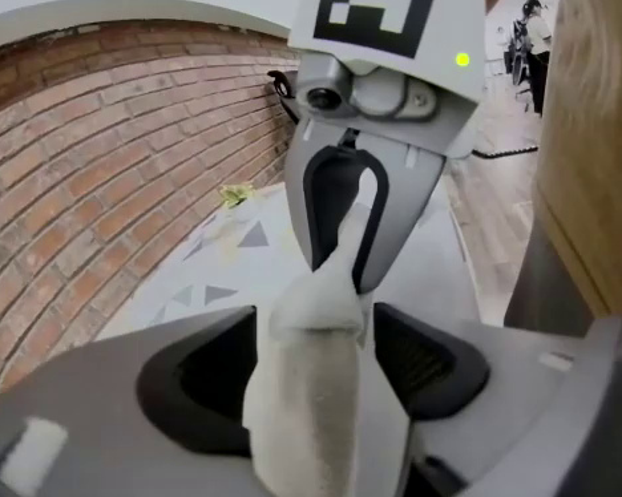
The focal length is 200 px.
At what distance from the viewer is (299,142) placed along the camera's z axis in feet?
0.41

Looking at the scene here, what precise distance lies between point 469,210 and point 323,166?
54.79 inches

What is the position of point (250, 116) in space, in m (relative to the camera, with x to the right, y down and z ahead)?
(-0.269, -0.561, 0.721)

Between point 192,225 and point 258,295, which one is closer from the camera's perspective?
point 258,295

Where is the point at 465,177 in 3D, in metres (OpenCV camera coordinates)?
(1.253, -0.525, 1.284)

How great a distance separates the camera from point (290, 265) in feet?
0.83

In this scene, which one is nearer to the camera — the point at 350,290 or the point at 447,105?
the point at 447,105

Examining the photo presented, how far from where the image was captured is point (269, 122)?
0.82 metres

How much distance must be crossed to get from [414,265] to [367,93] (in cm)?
14.9

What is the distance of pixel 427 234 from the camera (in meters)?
0.19

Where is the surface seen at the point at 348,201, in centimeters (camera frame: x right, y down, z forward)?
(3.1, -3.8, 15.9)

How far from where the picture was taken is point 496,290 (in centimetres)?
70.6

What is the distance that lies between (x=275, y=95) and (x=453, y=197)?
1.37 metres

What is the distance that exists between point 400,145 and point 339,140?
39 millimetres

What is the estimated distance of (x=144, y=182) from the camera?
0.41 meters

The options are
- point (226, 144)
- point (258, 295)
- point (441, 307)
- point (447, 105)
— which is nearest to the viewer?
point (447, 105)

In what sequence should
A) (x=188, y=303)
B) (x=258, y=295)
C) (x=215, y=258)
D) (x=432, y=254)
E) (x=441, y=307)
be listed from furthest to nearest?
(x=215, y=258) > (x=188, y=303) > (x=258, y=295) > (x=432, y=254) > (x=441, y=307)

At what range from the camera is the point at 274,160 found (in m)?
0.86

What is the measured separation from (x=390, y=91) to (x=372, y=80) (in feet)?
0.04

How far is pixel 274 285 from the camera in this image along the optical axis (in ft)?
0.79

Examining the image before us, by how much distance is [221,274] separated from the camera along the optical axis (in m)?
0.31

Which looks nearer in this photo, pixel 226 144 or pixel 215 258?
pixel 215 258

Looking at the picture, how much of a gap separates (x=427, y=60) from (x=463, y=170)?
6.176 feet
